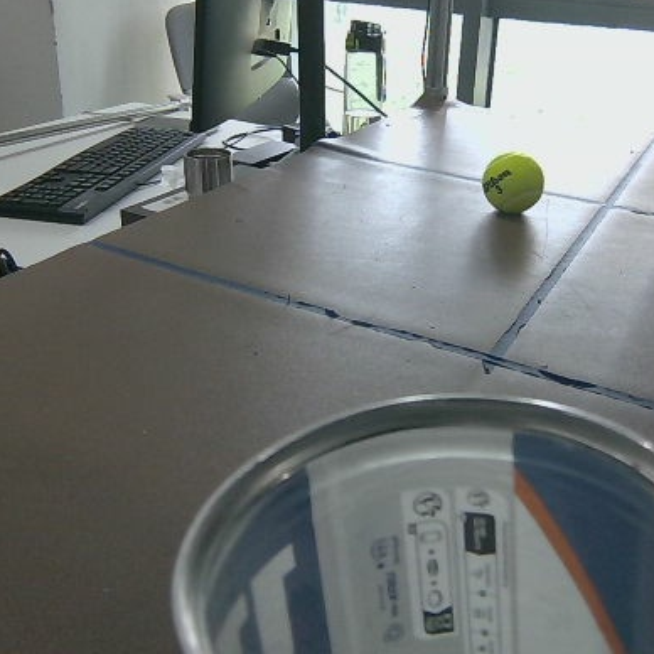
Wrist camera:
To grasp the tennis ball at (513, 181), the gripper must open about 6.5 cm.
